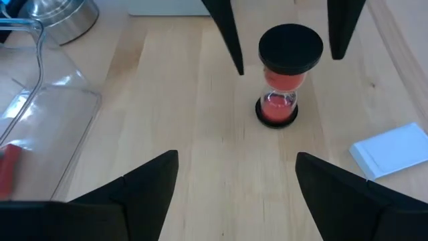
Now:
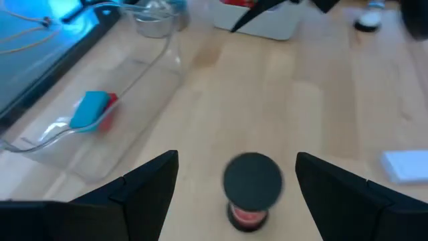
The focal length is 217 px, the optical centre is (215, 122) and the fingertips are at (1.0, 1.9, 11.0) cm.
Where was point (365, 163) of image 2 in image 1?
[332, 157]
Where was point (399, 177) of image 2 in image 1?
[374, 172]
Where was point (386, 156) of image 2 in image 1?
[357, 146]
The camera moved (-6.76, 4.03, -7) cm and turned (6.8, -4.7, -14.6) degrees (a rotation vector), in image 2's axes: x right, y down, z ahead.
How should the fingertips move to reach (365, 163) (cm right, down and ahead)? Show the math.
Same point in image 1: (332, 157)
Lens distortion: small
Corrected for the turn = (332, 157) rotated by (-6.8, 4.7, 14.6) degrees = (343, 220)
Shift in y = 220 - 163 = 57 px
Pixels from centre = 220 - 122 = 98 px
Depth = (focal length × move down - pixels from centre × move ahead) / shift = (217 × 4.03 - 98 × (-7)) / 57 = (874.51 - (-686)) / 57 = 1560.51 / 57 = 27.4 cm
Right of the camera ≈ 19.1 cm
Down from the camera ≈ 5.2 cm
Offset = (right, down, depth) - fingertips = (19.1, 5.2, 27.4) - (1.0, 1.9, 11.0) = (18.1, 3.3, 16.4) cm
Would closing now pinch that exact spot? no
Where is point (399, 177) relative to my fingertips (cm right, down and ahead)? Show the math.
Same point in image 1: (374, 172)
Lens distortion: small
Corrected for the turn = (374, 172) rotated by (-6.8, 4.7, 14.6) degrees = (388, 250)
Shift in y = 250 - 177 = 73 px
Pixels from centre = 250 - 122 = 128 px
Depth = (focal length × move down - pixels from centre × move ahead) / shift = (217 × 4.03 - 128 × (-7)) / 73 = (874.51 - (-896)) / 73 = 1770.51 / 73 = 24.3 cm
Right of the camera ≈ 20.8 cm
Down from the camera ≈ 6.2 cm
Offset = (right, down, depth) - fingertips = (20.8, 6.2, 24.3) - (1.0, 1.9, 11.0) = (19.8, 4.3, 13.3) cm
Would closing now pinch that exact spot? no
